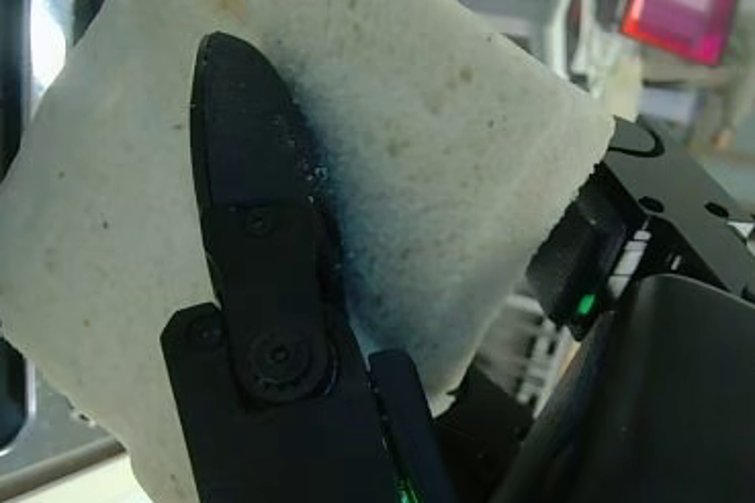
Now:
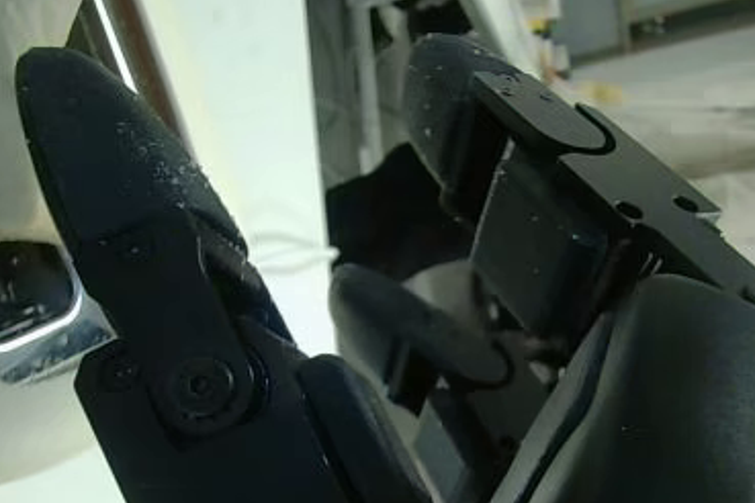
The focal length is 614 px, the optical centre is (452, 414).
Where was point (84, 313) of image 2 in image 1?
[24, 443]
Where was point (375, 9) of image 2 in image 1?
hidden
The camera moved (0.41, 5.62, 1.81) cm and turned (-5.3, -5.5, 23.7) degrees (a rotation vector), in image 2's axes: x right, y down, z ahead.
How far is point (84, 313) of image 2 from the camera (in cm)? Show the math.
Same point in image 1: (24, 443)
Lens distortion: small
Corrected for the turn = (24, 443) rotated by (5.3, 5.5, -23.7) degrees = (142, 534)
Disparity in y = 534 − 313 = 221 px
Pixels from centre = 534 − 414 = 120 px
Depth = (focal length × move down − pixels from centre × move ahead) ÷ disparity = (614 × 5.62 − 120 × 1.81) ÷ 221 = (3450.68 − 217.2) ÷ 221 = 3233.48 ÷ 221 = 14.6 cm
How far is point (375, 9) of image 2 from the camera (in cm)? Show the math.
Same point in image 1: hidden, so can't triangulate
Estimated depth ≈ 231.9 cm
